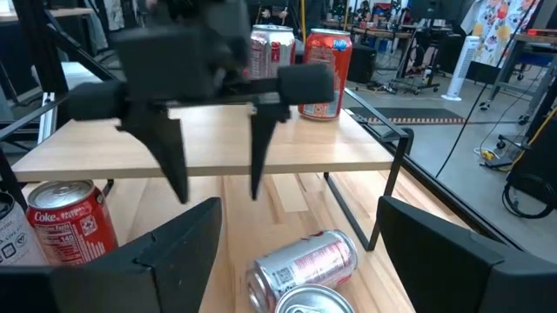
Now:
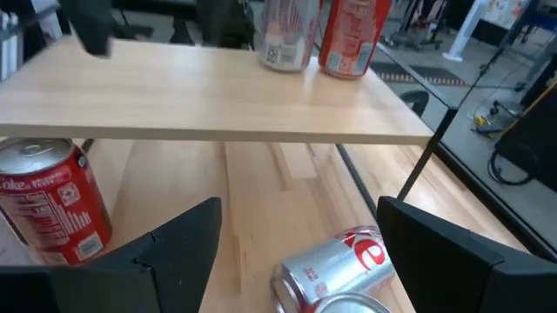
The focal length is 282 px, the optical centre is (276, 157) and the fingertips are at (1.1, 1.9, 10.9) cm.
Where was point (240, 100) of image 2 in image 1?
[232, 143]
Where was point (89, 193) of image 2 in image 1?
[104, 225]
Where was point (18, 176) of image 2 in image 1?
[51, 210]
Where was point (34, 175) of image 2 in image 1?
[63, 209]
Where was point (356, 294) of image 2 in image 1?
[318, 287]
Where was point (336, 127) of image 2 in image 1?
[313, 159]
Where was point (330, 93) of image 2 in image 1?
[309, 133]
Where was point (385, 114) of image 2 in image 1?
[354, 146]
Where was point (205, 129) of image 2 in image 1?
[201, 166]
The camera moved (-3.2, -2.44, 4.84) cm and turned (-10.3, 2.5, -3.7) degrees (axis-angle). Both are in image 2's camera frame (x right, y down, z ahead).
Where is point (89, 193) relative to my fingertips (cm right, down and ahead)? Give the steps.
Match in image 1: (104, 225)
Lens distortion: small
Without the rotation = (104, 225) rotated by (10.3, -2.5, 3.7) degrees = (88, 163)
Disparity in y = 163 − 193 = -30 px
Pixels from centre = 163 − 157 = 6 px
Depth = (focal length × move down − pixels from centre × move ahead) ÷ disparity = (282 × (-2.44) − 6 × 4.84) ÷ (-30) = (-688.08 − 29.04) ÷ (-30) = -717.12 ÷ (-30) = 23.9 cm
Right of the camera ≈ -16.0 cm
Down from the camera ≈ 3.1 cm
Offset = (right, down, depth) − fingertips = (-16.0, 3.1, 23.9) − (1.1, 1.9, 10.9) = (-17.1, 1.2, 13.0) cm
If I closed now, would that point be between the fingertips? no
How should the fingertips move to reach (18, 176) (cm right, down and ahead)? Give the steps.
Match in image 1: (51, 210)
Lens distortion: small
Without the rotation = (51, 210) rotated by (10.3, -2.5, 3.7) degrees = (32, 144)
Disparity in y = 144 − 176 = -32 px
Pixels from centre = 144 − 157 = -13 px
Depth = (focal length × move down − pixels from centre × move ahead) ÷ disparity = (282 × (-2.44) − (-13) × 4.84) ÷ (-32) = (-688.08 − (-62.92)) ÷ (-32) = -625.16 ÷ (-32) = 19.5 cm
Right of the camera ≈ -18.0 cm
Down from the camera ≈ 1.3 cm
Offset = (right, down, depth) − fingertips = (-18.0, 1.3, 19.5) − (1.1, 1.9, 10.9) = (-19.1, -0.6, 8.6) cm
If I closed now, would that point be between the fingertips? no
